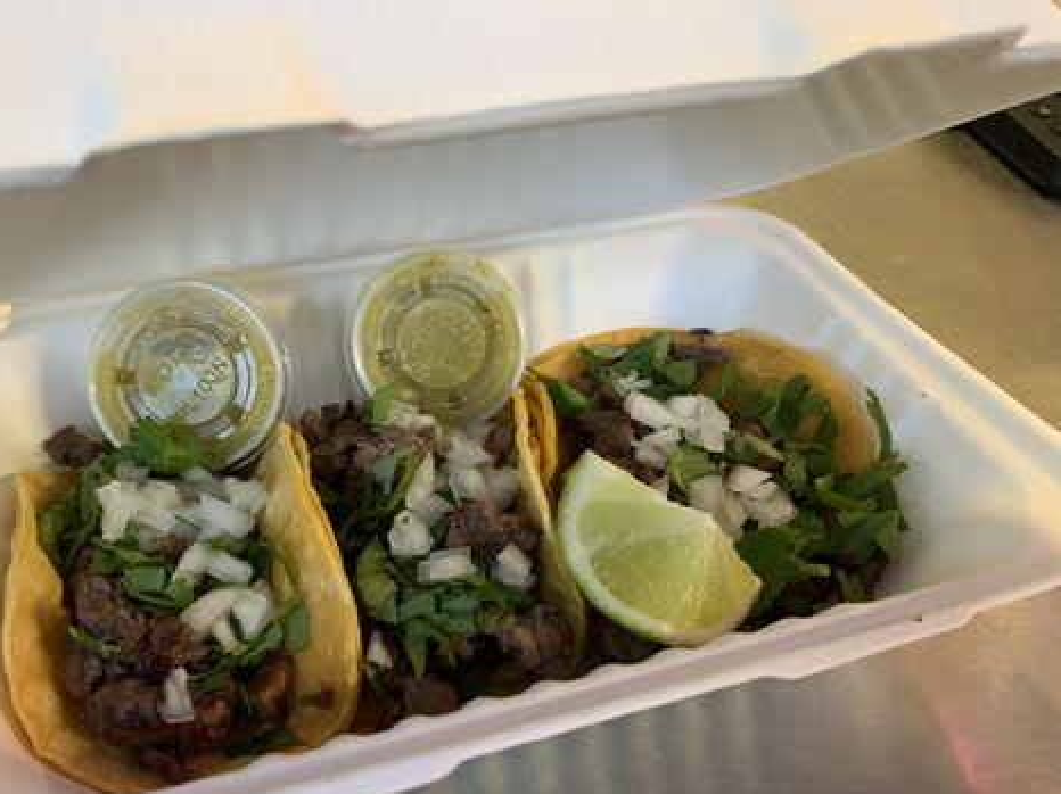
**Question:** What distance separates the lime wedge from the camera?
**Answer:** 12.8 inches.

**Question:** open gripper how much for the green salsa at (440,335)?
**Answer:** It's about 1.7 inches across.

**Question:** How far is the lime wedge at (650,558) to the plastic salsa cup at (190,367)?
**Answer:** Just about 4.7 inches.

